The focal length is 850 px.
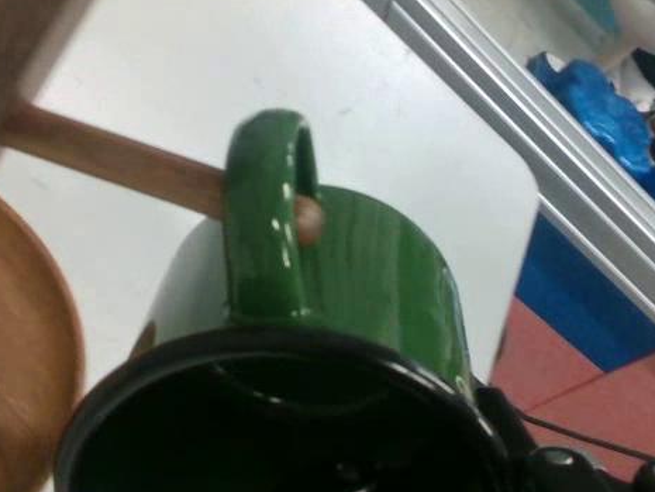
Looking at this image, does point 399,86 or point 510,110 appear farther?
point 510,110

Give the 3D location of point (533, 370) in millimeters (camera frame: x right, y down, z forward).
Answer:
(251, 152, 1040)

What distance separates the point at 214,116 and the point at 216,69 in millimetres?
33

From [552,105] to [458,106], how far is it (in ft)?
0.79

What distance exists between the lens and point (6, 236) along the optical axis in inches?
12.23

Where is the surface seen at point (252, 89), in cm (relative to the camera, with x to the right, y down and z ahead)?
(-4.0, -8.4, 46.1)

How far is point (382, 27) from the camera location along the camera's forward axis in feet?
1.88

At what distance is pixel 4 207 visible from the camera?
31.3cm

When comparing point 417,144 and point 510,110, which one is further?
point 510,110

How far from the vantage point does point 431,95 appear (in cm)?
56.8

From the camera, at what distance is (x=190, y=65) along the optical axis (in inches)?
17.37

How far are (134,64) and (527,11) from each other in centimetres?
205.0

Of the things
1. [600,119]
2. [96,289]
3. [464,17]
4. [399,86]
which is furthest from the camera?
[600,119]

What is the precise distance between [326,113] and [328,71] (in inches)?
1.42

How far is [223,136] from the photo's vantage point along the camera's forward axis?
430mm

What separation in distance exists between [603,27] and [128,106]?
7.768 feet

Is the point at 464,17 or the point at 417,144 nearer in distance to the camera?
the point at 417,144

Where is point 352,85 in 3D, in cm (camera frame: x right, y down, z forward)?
(1.5, -9.7, 52.0)

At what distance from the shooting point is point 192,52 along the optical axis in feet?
1.46

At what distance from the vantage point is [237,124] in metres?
0.44

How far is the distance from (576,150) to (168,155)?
2.214 ft

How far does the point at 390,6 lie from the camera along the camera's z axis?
72.8 centimetres

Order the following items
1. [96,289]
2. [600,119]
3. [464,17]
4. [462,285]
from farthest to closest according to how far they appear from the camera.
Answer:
[600,119]
[464,17]
[462,285]
[96,289]
